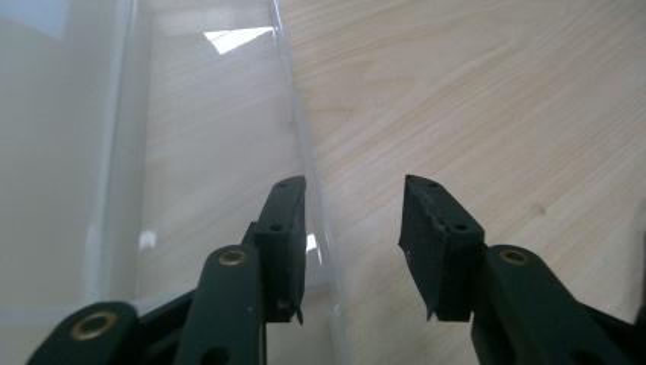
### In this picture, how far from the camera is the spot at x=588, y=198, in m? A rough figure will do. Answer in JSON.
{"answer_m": 0.15}

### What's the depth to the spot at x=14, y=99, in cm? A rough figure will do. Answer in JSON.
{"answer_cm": 15}

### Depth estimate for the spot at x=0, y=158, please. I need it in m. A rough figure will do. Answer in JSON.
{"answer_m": 0.14}

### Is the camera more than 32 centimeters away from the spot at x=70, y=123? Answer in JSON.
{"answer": false}

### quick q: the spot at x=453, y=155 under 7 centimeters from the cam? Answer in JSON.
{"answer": false}

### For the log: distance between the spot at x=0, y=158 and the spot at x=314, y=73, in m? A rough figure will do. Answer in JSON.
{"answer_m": 0.14}

